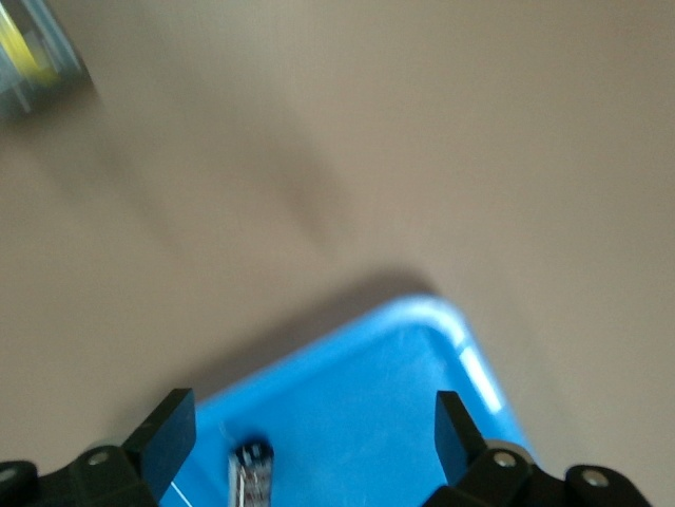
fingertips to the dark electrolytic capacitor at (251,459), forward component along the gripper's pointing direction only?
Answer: Around 104 mm
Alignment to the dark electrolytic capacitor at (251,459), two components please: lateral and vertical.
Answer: 50 mm to the left, then 84 mm down
